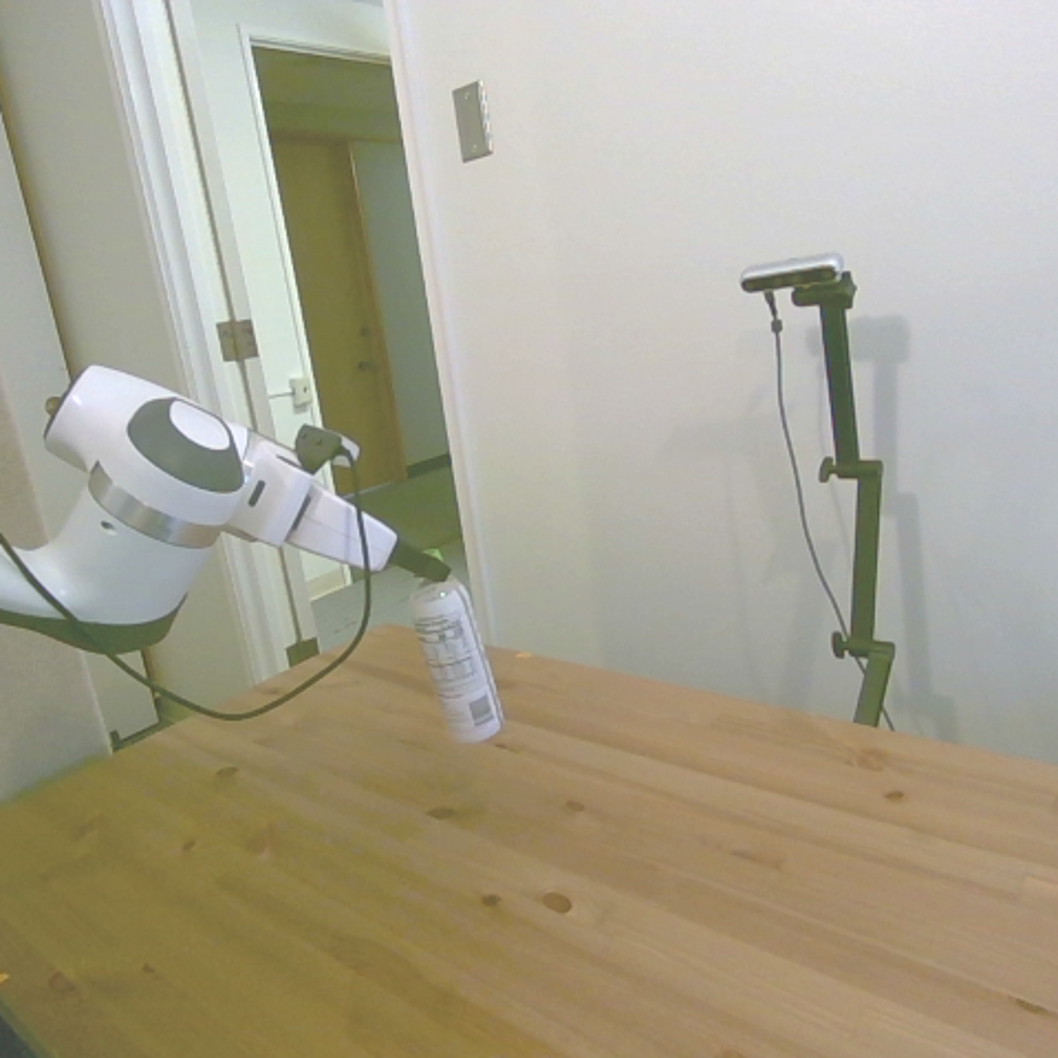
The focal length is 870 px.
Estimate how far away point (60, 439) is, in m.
0.629
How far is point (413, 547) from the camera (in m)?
0.793
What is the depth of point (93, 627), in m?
0.601
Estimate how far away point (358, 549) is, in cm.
69.0
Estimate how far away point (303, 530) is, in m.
0.677
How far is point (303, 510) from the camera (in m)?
0.682
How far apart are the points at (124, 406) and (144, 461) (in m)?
0.078
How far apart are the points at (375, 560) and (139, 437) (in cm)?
20.1
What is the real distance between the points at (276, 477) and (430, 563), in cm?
18.5
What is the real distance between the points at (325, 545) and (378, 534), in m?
0.043
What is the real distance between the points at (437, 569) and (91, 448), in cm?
32.1
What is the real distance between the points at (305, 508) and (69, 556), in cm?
16.8
